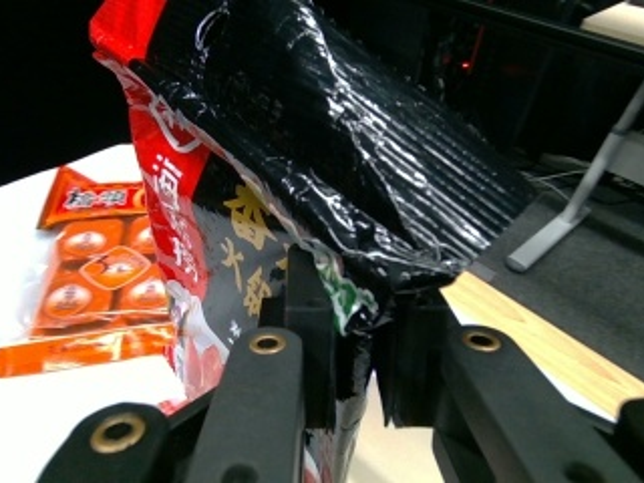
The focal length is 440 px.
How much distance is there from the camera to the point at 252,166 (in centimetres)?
8.5

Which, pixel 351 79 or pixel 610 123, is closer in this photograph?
pixel 351 79

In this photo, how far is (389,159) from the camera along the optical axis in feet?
0.25

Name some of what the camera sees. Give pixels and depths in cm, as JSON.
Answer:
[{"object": "pouch", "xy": [286, 129], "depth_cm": 8.5}]

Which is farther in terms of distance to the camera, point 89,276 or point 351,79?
point 89,276

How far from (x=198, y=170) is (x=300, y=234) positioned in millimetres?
66

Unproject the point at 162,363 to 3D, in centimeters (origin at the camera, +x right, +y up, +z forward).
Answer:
(-13.5, -10.2, 36.3)

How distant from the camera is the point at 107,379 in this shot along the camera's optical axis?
1.141 ft

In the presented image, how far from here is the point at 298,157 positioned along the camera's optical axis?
0.08 m

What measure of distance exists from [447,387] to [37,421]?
357 millimetres

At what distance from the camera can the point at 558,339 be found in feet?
1.44

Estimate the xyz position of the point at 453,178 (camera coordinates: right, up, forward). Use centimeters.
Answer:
(2.2, 1.1, 7.6)

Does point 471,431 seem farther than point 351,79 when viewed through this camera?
No

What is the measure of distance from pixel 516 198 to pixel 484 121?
2035mm

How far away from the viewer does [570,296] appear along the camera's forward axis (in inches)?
55.25

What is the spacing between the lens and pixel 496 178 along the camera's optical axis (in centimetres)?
7.5

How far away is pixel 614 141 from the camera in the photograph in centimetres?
141.2

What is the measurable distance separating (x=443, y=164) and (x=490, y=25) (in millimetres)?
1130
